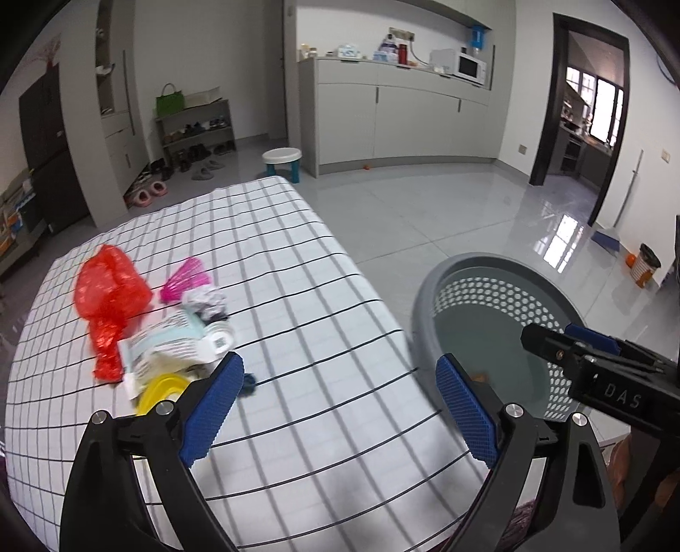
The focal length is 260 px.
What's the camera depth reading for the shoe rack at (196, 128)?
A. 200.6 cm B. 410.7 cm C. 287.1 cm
A
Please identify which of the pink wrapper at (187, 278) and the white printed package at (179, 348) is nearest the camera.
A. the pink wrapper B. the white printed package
B
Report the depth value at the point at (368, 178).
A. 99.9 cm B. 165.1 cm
B
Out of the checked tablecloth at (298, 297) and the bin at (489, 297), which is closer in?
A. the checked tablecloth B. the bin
A
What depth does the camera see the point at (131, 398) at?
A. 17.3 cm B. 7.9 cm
A
